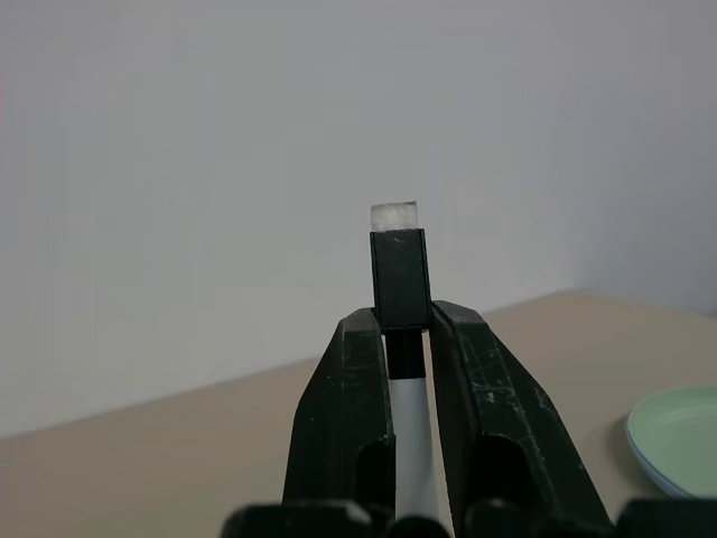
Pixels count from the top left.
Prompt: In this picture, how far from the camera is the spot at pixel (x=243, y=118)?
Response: approx. 21.0 inches

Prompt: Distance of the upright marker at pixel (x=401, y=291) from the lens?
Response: approx. 3.9 inches

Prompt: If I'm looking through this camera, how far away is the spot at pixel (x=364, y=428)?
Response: approx. 2.4 inches

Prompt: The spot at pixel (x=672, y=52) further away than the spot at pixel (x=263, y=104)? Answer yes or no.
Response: yes

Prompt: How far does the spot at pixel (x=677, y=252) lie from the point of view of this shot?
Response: approx. 35.1 inches

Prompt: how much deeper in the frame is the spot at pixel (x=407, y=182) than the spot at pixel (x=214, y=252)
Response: approx. 3.5 inches

